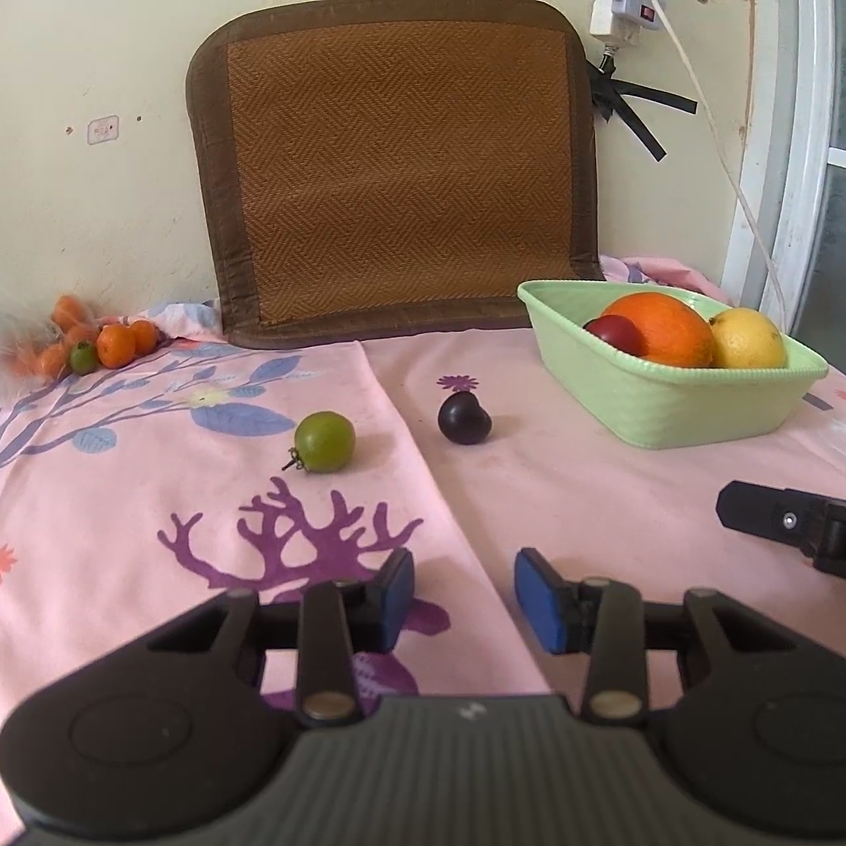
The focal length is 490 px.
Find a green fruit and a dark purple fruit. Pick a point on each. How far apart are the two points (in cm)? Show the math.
Green fruit: at (324, 438), depth ≈ 20.6 cm
Dark purple fruit: at (465, 421), depth ≈ 23.4 cm
Difference across the image ≈ 6.2 cm
Depth difference = 23.4 − 20.6 = 2.8 cm
Distance = √(difference across the image² + depth difference²) = √(6.2² + 2.8²) = 6.8 cm
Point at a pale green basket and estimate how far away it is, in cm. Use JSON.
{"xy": [656, 407], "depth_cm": 22.4}
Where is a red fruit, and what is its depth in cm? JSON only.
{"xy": [614, 330], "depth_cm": 24.1}
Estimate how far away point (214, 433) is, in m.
0.24
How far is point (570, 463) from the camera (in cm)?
23.2
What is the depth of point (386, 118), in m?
0.36
